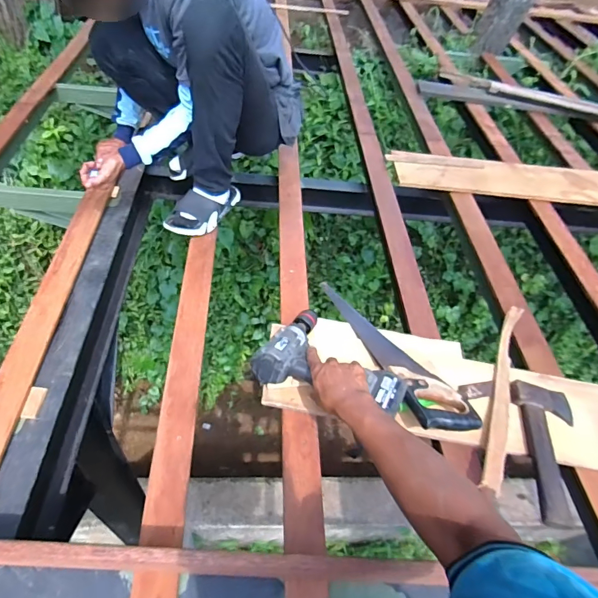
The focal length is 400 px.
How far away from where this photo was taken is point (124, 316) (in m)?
2.42

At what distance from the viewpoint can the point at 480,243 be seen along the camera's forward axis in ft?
3.77

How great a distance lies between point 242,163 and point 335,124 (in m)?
0.48

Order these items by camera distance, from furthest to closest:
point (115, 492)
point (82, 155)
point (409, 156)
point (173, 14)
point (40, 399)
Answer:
point (82, 155), point (409, 156), point (115, 492), point (173, 14), point (40, 399)

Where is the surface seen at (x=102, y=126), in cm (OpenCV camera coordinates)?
(-96.5, -83.8, 194.5)

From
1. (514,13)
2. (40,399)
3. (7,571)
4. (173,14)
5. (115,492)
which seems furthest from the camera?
(514,13)

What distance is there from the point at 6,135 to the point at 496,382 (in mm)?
1498

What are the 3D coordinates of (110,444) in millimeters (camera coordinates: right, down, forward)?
(-518, 399, 1015)

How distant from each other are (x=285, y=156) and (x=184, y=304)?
0.66 m

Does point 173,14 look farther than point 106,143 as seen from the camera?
No

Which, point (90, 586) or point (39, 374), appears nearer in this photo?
point (90, 586)

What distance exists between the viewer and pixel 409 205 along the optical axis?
1.44 meters

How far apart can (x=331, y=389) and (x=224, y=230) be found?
4.936 feet

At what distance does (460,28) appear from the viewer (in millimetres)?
2297

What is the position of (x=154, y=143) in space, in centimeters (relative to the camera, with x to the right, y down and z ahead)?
(-35.1, -36.9, 96.4)

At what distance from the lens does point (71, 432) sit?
2.483 feet

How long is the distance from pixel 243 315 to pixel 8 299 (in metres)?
1.43

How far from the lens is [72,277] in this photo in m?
0.86

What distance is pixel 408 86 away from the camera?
1.76 meters

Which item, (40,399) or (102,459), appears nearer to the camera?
(40,399)

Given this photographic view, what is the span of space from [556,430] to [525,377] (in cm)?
11.7

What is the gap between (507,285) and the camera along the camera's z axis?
1.06 meters

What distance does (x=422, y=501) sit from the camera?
439 mm
